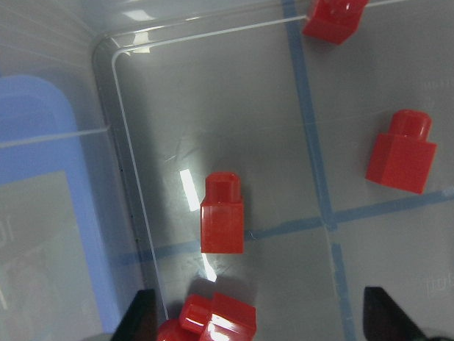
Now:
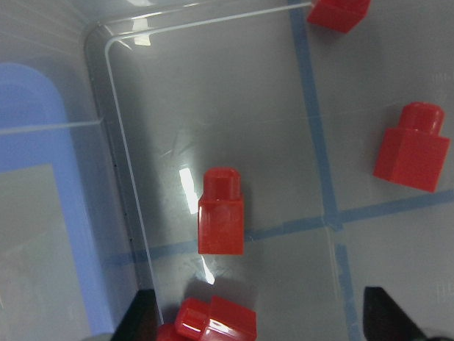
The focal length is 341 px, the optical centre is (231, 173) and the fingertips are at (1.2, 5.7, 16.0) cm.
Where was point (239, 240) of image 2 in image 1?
[239, 240]
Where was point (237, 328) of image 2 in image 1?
[238, 322]
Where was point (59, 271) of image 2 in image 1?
[72, 270]
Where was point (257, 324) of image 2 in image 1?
[257, 318]
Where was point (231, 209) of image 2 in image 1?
[232, 211]
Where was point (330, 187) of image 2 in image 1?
[325, 189]
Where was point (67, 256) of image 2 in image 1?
[79, 256]
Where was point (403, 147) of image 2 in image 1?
[393, 152]
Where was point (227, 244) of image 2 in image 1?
[228, 243]
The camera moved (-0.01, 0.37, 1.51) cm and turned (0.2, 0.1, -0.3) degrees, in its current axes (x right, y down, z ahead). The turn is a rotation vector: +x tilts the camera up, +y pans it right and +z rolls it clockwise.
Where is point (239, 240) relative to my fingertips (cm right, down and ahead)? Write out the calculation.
In image 1: (239, 240)
Lens distortion: small
Corrected for the turn = (239, 240) rotated by (-0.2, -0.1, 0.3) degrees = (238, 241)
Shift in x = 238 − 239 = -1 px, too small to triangulate
Depth by eye ≈ 23.0 cm
Right of the camera = (x − centre x) × depth / focal length = (239 − 231) × 23.0 / 341 = 0.5 cm
Down from the camera = (y − centre y) × depth / focal length = (240 − 173) × 23.0 / 341 = 4.5 cm
Offset = (right, down, depth) − fingertips = (0.5, 4.5, 23.0) − (1.2, 5.7, 16.0) = (-0.7, -1.2, 7.0) cm
Between the fingers? no
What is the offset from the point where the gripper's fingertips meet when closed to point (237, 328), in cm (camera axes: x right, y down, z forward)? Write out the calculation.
In image 1: (238, 322)
Lens distortion: small
Corrected for the turn = (238, 322) rotated by (-0.2, -0.1, 0.3) degrees = (237, 323)
Shift in y = 323 − 328 = -5 px, too small to triangulate
Depth by eye ≈ 24.2 cm
Right of the camera = (x − centre x) × depth / focal length = (237 − 231) × 24.2 / 341 = 0.4 cm
Down from the camera = (y − centre y) × depth / focal length = (328 − 173) × 24.2 / 341 = 11.0 cm
Offset = (right, down, depth) − fingertips = (0.4, 11.0, 24.2) − (1.2, 5.7, 16.0) = (-0.8, 5.3, 8.2) cm
Between the fingers? no
